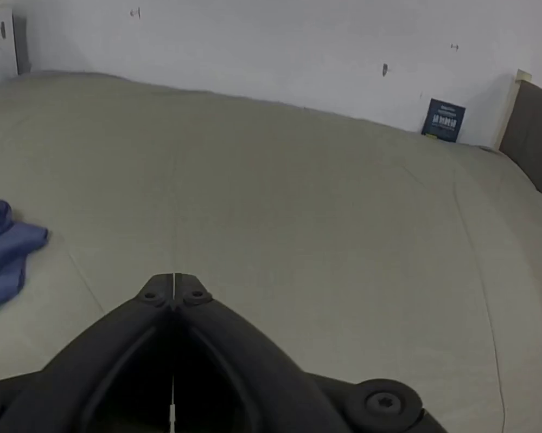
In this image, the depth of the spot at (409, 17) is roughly 35.4 inches.
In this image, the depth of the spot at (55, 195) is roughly 16.6 inches.
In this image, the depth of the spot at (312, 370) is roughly 12.8 inches.
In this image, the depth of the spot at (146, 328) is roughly 3.1 inches.
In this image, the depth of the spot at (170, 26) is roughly 37.3 inches.
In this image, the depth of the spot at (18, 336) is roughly 9.6 inches.
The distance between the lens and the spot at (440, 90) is 41.2 inches.
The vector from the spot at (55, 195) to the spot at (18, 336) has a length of 10.4 inches.
